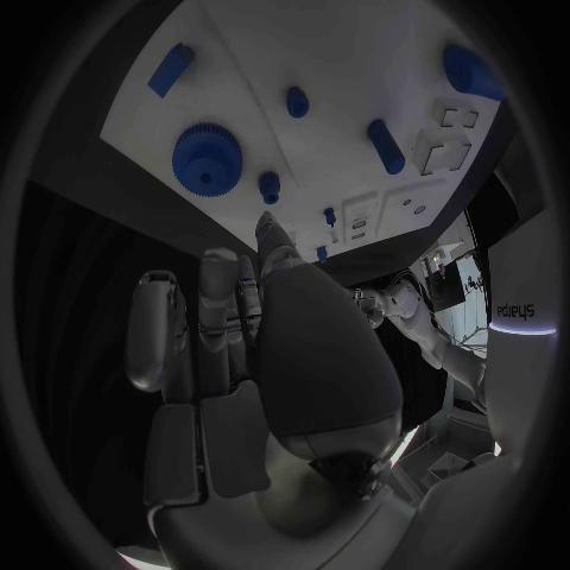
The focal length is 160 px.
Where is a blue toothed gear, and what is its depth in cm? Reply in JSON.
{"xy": [207, 158], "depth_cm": 9.7}
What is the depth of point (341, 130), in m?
0.098
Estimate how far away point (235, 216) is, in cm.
19.2
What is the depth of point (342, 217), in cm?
22.9
